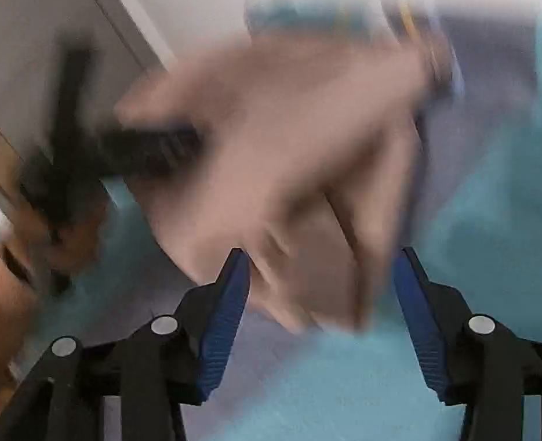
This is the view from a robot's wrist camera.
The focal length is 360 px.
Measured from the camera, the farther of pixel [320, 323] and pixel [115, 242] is pixel [115, 242].
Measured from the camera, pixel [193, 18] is 753 mm away.
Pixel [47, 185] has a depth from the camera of 219 mm.
